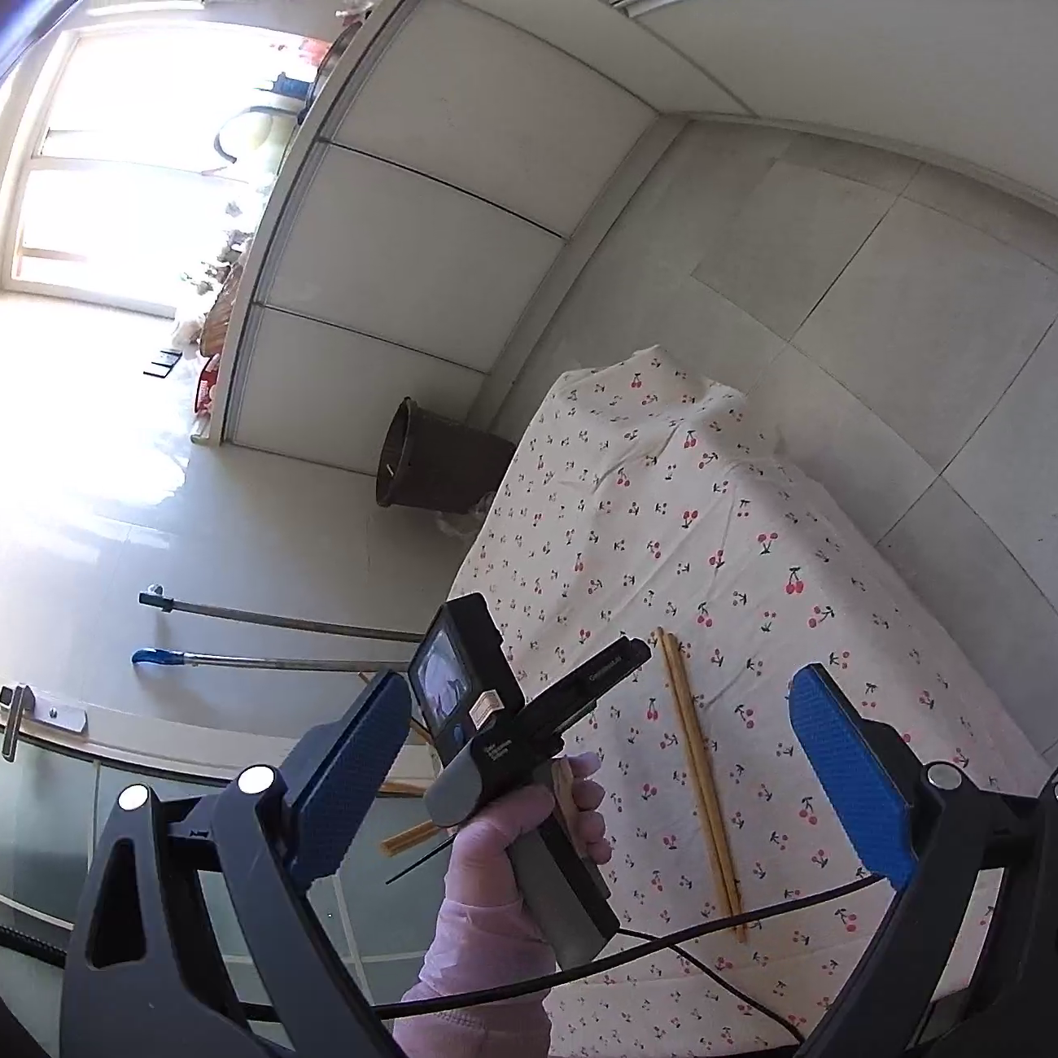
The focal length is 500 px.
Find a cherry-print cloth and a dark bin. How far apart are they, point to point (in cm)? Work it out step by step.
Cherry-print cloth: pixel (644, 504), depth ≈ 42.4 cm
Dark bin: pixel (440, 465), depth ≈ 107.0 cm
Offset in the image plane ≈ 41.6 cm
Depth offset = 107.0 − 42.4 = 64.6 cm
Distance = √(offset in the image plane² + depth offset²) = √(41.6² + 64.6²) = 76.8 cm
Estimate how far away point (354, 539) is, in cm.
112.3
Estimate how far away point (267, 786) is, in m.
0.06
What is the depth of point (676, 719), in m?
0.35
